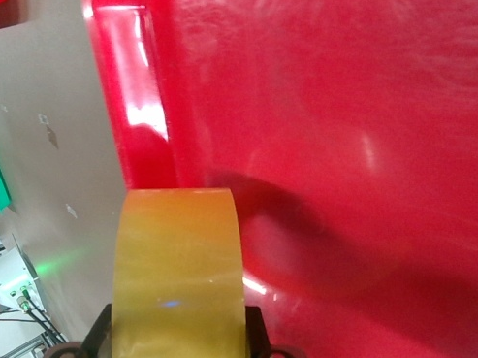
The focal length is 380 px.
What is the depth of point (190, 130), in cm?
23.2
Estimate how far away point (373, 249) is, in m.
0.160
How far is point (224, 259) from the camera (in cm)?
14.8
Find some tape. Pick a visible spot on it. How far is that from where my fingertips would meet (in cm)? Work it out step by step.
Where the fingertips would meet: pixel (185, 326), depth ≈ 16.4 cm
Tape: pixel (178, 294), depth ≈ 14.2 cm
Forward = object depth − fingertip depth = 14.2 − 16.4 = -2.2 cm
Right of the fingertips ≈ -0.1 cm
Down from the fingertips ≈ -2.0 cm
Straight-line distance = √(forward² + right² + down²) = √((-2.2)² + (-0.1)² + (-2.0)²) = 3.0 cm
